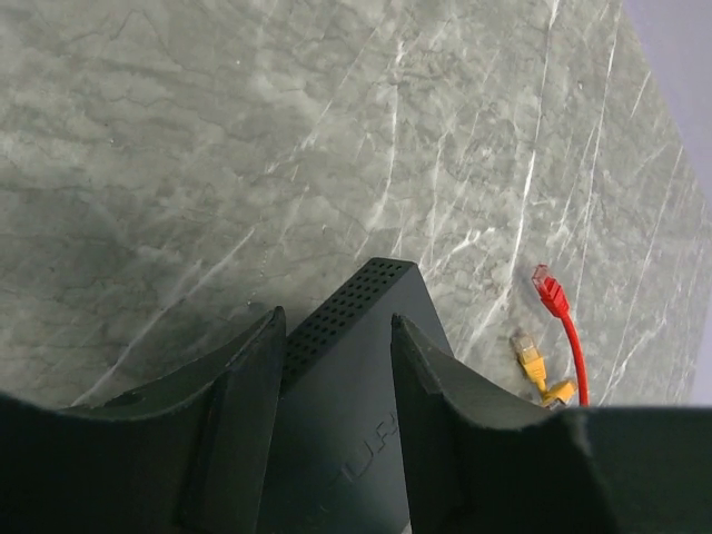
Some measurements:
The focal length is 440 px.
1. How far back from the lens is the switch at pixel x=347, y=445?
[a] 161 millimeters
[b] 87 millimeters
[a]
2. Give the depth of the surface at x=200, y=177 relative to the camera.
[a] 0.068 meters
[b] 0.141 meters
[b]
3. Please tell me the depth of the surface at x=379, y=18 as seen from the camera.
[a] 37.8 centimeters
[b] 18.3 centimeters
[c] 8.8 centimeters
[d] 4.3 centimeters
[b]
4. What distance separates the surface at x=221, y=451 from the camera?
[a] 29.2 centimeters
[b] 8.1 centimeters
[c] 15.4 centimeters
[b]
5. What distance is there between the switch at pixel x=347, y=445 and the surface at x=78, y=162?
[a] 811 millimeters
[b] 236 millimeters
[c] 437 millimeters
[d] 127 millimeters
[d]
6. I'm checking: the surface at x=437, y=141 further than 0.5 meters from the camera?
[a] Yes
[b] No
[b]
